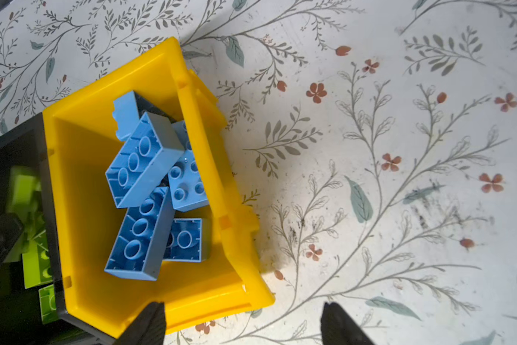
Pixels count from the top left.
- Is the gripper pointing at the yellow bin @ (206, 152) tightly enough, meaning within 0.65 inches?
A: No
B: Yes
- A
- Along the gripper's forward direction, how far do the fingertips have left to the yellow bin @ (206, 152)?
A: 1.8 inches
B: 3.2 inches
- B
